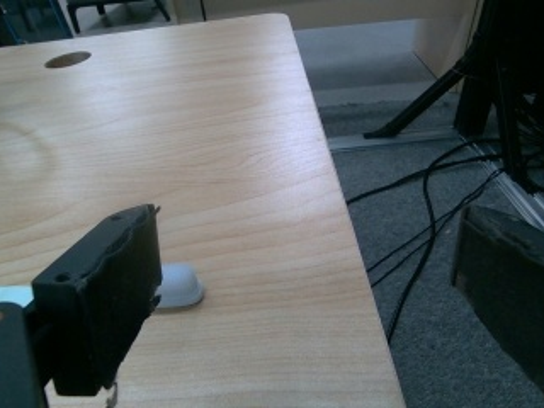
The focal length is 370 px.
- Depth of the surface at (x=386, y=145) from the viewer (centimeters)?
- 133.2 cm
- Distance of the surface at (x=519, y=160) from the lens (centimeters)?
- 106.1 cm
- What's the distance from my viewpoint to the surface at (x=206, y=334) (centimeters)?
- 13.9 cm
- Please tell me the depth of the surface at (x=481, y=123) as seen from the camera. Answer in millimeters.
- 1266 mm
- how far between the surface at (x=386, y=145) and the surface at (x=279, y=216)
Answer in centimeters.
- 124.0 cm
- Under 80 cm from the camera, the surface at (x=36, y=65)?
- yes
